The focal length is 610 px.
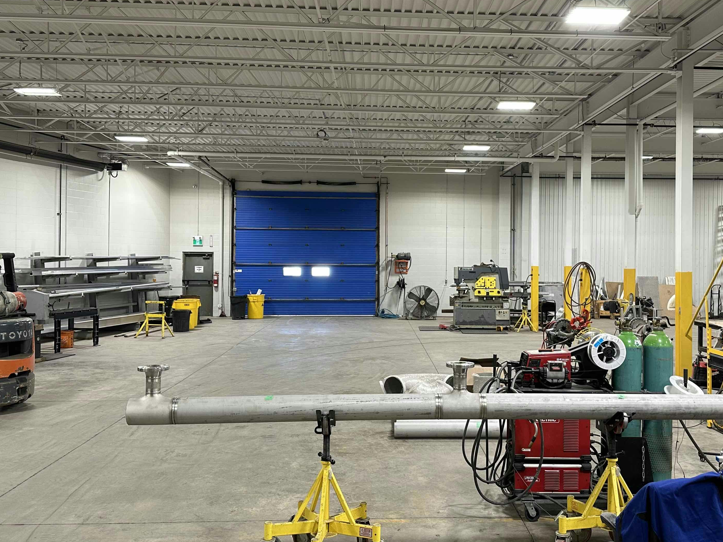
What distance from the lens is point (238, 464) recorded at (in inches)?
233

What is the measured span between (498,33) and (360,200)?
537 inches

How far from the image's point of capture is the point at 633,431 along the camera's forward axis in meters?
4.51

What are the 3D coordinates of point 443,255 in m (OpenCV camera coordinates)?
(2.97, -0.54, 21.65)

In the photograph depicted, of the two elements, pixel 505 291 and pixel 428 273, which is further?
pixel 428 273

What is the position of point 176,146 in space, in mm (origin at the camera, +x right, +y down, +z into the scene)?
(-5226, -3554, 17807)

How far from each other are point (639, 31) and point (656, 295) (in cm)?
1203

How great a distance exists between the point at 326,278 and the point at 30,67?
1137cm

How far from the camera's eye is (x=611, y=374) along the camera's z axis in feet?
16.0

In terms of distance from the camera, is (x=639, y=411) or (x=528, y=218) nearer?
(x=639, y=411)

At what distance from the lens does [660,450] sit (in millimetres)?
4516

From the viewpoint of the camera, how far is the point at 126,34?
10.2 metres

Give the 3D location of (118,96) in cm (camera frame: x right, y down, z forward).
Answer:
(-516, -374, 1343)

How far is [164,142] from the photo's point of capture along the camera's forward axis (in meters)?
17.5

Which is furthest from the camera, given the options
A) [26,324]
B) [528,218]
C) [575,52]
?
[528,218]

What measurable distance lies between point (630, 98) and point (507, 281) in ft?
25.1

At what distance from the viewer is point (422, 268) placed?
2161 centimetres

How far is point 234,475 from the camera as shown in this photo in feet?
18.5

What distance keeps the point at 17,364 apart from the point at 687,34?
1062 centimetres

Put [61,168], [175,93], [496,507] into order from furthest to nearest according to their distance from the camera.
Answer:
[61,168], [175,93], [496,507]

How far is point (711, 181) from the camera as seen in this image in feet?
68.0

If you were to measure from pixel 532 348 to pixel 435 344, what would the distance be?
7.35 ft
